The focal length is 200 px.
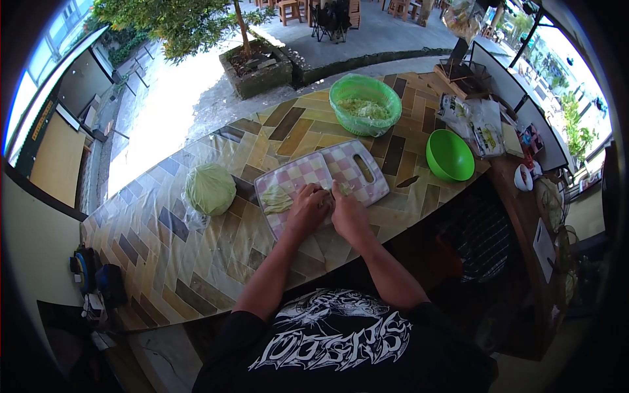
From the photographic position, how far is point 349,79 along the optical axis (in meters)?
0.596

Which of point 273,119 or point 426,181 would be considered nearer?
point 426,181

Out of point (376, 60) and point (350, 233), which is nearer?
point (350, 233)

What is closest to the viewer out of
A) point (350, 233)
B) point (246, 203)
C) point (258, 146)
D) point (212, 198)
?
point (350, 233)

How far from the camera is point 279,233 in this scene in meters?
0.516

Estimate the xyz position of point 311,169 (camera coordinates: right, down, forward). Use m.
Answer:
(-0.002, -0.065, 0.593)

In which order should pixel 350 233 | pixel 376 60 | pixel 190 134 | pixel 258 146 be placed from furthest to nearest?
pixel 376 60 > pixel 190 134 > pixel 258 146 > pixel 350 233

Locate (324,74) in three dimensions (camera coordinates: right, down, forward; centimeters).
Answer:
(15.6, -150.3, 228.4)

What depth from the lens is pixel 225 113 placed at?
2057 mm

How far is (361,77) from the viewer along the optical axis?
23.37 inches

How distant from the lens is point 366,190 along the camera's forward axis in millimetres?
560

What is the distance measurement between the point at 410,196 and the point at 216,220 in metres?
0.589

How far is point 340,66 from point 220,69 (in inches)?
71.24

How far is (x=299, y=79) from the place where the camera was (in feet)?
7.781

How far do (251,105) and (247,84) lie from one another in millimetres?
259

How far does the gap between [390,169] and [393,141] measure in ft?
0.395

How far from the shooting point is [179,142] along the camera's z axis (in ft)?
6.421

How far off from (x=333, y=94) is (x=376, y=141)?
21.2cm

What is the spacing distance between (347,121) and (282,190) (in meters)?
0.269

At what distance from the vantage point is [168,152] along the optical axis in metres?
1.960

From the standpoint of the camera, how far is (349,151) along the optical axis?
608 mm

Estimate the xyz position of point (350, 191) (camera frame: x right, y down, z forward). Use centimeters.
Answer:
(10.7, 0.2, 55.8)
